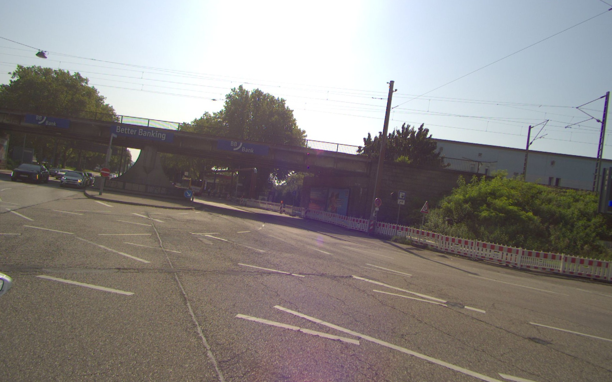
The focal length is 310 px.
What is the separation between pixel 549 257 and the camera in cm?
1631

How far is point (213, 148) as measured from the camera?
3137 centimetres

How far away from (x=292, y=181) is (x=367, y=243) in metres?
30.5

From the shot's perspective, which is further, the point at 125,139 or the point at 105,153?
the point at 105,153

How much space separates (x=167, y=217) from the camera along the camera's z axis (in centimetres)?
1541

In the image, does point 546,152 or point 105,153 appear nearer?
point 546,152

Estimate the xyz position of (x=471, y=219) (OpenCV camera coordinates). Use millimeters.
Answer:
(11384, 1307, 21848)

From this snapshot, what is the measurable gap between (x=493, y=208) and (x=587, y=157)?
44.0 metres

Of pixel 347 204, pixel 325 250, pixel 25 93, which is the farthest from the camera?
pixel 25 93

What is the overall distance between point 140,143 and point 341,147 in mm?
21904

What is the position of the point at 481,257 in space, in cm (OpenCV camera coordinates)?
(977, 311, 1768)

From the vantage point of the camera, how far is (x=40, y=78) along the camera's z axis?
183ft

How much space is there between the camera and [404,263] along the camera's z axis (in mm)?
12395

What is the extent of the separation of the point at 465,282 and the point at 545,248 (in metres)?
12.8

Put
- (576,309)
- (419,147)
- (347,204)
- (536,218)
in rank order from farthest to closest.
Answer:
1. (419,147)
2. (347,204)
3. (536,218)
4. (576,309)

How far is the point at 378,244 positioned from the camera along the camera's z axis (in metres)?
19.7

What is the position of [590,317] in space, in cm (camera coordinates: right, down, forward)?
(676, 271, 752)

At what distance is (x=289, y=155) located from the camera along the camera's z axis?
1202 inches

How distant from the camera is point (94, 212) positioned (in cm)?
1338

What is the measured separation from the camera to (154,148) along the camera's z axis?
31.8 meters

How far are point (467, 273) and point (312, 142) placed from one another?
63.8ft

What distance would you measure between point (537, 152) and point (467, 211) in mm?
40648

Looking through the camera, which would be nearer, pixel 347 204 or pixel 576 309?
pixel 576 309
